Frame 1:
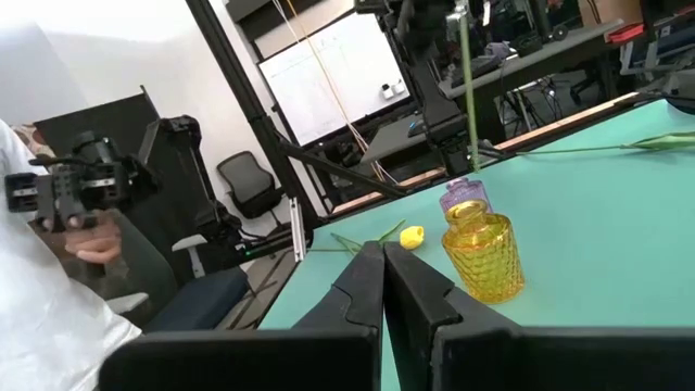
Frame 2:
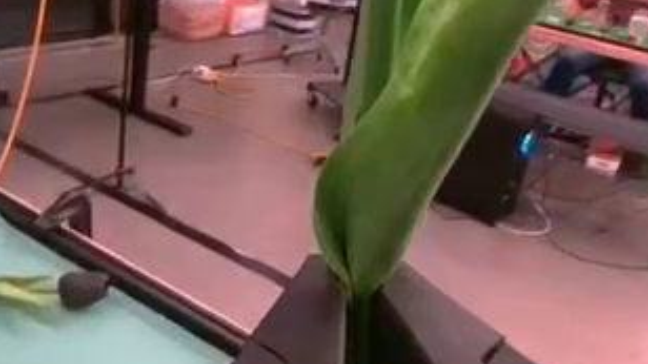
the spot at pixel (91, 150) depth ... 10 feet
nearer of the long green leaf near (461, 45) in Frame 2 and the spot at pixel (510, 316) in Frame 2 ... the long green leaf near (461, 45) in Frame 2
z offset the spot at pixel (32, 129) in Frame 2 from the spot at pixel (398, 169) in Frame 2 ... 10 feet
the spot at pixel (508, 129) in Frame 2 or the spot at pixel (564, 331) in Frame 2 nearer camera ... the spot at pixel (564, 331) in Frame 2
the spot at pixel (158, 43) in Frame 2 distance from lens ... 16 feet
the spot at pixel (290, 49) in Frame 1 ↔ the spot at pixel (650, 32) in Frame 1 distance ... 10 feet
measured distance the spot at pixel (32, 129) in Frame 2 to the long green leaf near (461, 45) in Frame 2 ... 11 feet
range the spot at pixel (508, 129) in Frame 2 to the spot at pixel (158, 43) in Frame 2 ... 9 feet
